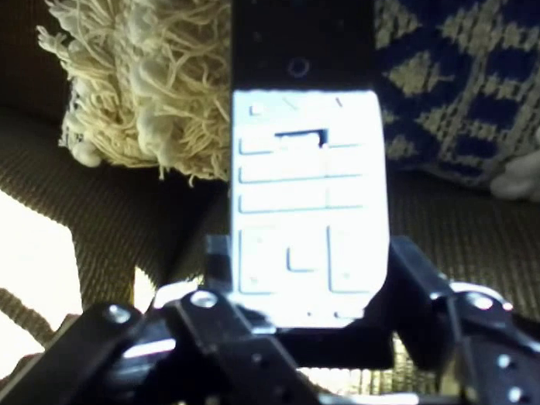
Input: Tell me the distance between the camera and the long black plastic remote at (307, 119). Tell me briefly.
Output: Approximately 0.164 m.
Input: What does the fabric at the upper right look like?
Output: It has a woven pattern of dark blue and off-white shapes.
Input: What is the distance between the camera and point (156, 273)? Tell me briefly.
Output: About 0.297 m from the camera.
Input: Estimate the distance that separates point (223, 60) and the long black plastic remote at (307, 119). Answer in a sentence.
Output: I get 0.094 m.
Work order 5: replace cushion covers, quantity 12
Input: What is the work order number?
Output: The work order number is 5.
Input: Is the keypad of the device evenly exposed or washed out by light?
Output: Washed out by light
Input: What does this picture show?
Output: A black gripper is at a handheld device with a brightly lit keypad, with a brown ribbed couch and a fringed, patterned textile behind it.
